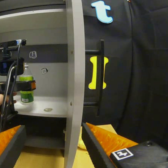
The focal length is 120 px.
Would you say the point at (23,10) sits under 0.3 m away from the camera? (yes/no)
No.
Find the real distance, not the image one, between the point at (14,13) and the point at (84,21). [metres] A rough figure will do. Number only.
0.70
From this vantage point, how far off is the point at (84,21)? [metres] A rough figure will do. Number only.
0.92
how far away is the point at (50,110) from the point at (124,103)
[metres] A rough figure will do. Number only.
0.91
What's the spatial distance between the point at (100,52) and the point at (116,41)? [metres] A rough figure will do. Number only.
0.95
